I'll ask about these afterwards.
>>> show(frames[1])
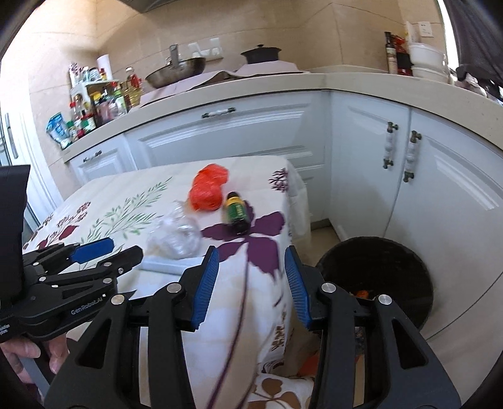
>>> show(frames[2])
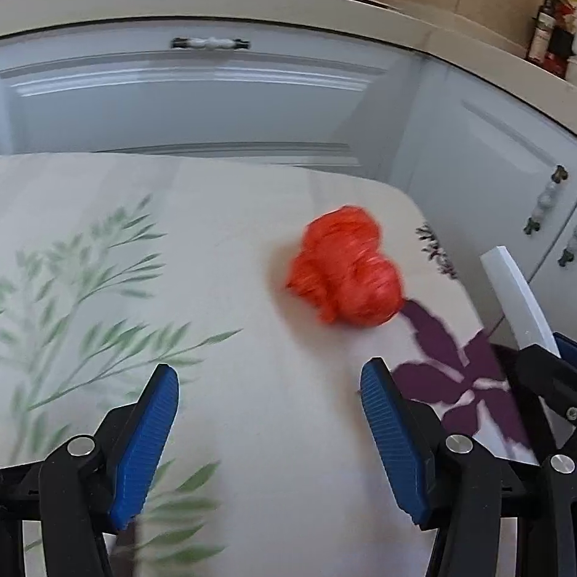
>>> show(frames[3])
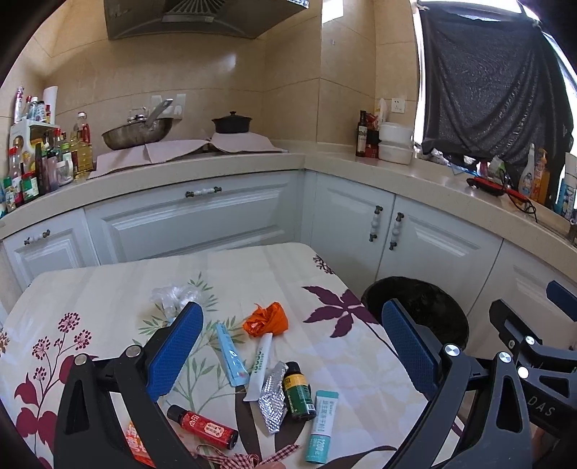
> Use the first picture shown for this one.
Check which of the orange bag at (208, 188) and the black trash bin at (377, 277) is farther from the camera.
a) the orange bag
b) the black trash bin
b
